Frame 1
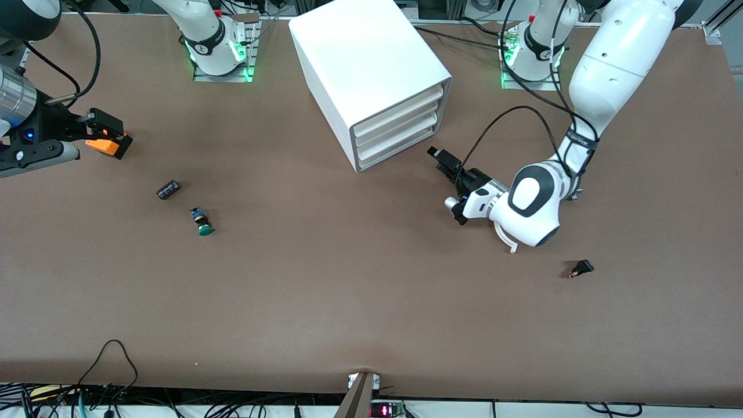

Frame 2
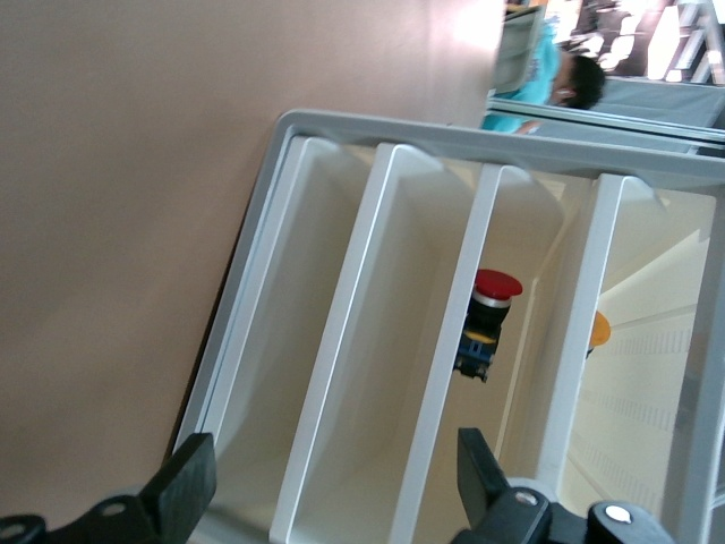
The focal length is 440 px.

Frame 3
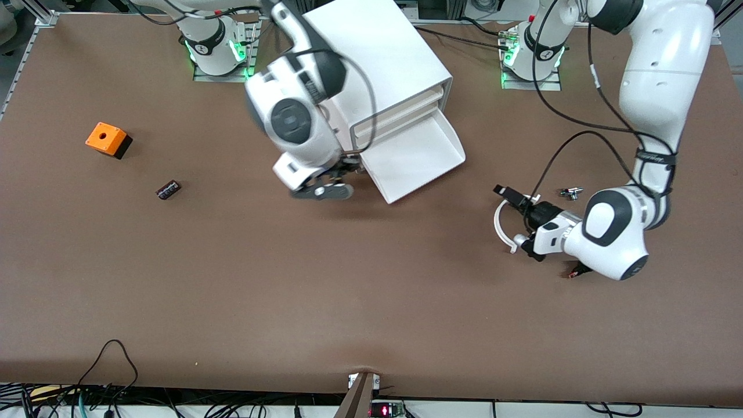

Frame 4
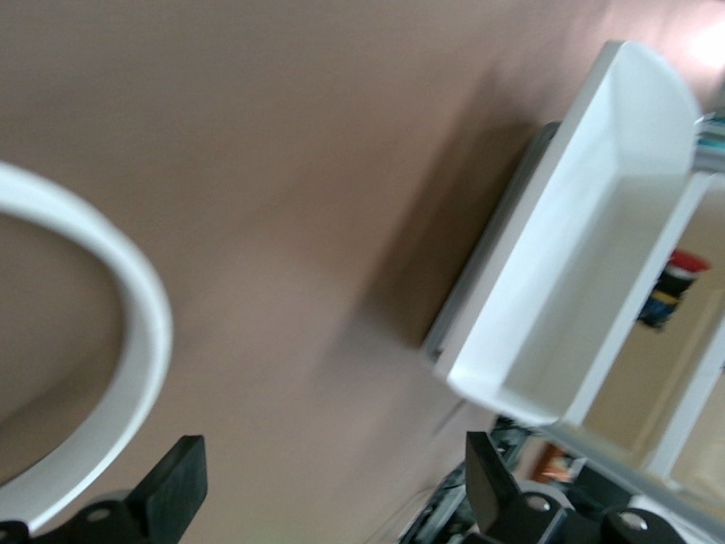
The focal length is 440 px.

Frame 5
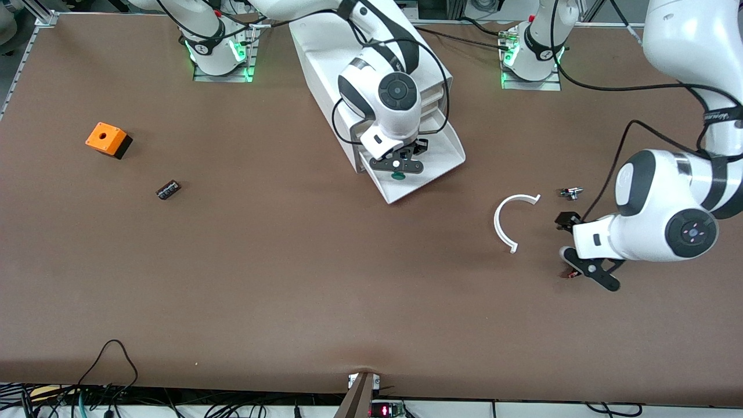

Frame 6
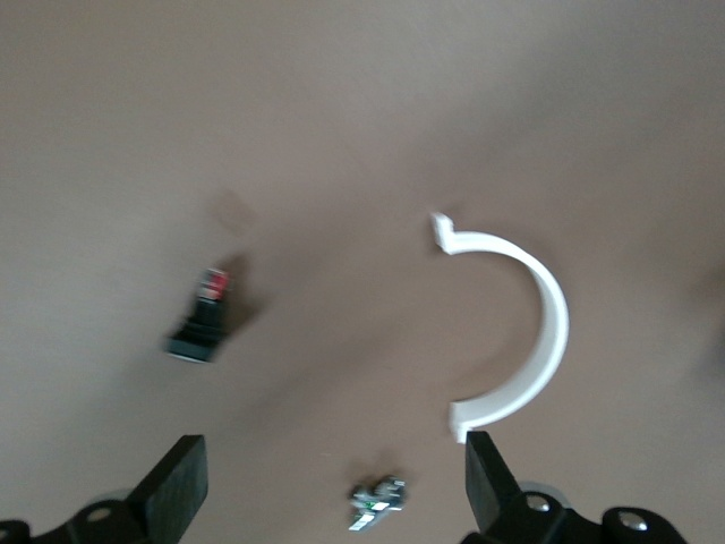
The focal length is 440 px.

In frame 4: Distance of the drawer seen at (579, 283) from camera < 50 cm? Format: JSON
{"estimate": true}
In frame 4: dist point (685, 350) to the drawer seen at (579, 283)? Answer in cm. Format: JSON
{"estimate_cm": 10.1}
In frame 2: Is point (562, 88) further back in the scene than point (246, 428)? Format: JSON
{"estimate": true}
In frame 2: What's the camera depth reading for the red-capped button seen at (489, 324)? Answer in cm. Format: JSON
{"estimate_cm": 31.6}
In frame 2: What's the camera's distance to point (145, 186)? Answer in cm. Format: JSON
{"estimate_cm": 21.3}
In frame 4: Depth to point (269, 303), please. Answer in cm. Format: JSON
{"estimate_cm": 26.4}
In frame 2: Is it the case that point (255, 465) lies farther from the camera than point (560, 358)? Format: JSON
{"estimate": true}
